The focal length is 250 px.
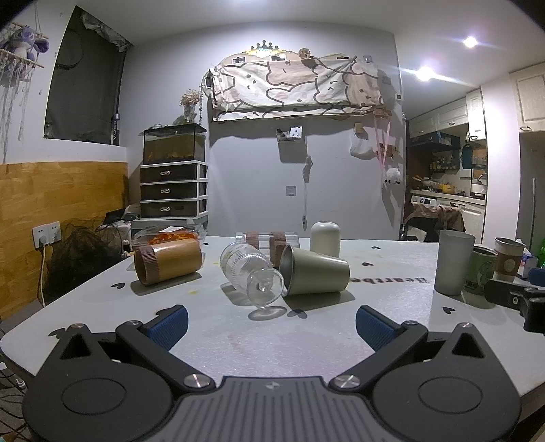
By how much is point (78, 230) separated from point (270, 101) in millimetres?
1111

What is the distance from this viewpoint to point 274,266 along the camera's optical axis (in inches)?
20.53

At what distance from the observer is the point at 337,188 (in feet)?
4.34

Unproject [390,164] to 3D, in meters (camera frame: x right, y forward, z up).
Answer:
(0.658, 1.248, 0.463)

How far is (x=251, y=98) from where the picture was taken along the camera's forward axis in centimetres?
118.4

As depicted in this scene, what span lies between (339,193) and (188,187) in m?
0.79

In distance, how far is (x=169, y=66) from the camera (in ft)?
3.86

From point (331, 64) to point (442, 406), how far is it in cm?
153.7

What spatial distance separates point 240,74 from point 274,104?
28.1cm

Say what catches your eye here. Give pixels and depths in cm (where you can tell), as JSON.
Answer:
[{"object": "snack tray", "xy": [167, 236]}, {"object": "olive metal cup", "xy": [315, 275], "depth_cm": 37.9}, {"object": "bamboo cup", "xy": [167, 260], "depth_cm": 42.6}, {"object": "white table", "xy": [238, 340], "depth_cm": 28.6}, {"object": "clear box", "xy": [269, 239]}, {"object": "white cup", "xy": [325, 238], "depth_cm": 47.1}]

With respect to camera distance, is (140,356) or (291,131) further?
(291,131)

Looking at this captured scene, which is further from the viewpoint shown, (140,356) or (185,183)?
(185,183)

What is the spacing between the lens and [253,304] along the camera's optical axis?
37.5cm

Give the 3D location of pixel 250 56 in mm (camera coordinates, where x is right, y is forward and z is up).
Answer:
(-120, 1141, 1092)

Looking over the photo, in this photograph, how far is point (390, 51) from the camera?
41.97 inches

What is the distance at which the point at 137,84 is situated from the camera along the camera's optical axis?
1.21m

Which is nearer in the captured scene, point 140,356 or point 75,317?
point 140,356

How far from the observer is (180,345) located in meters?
0.27
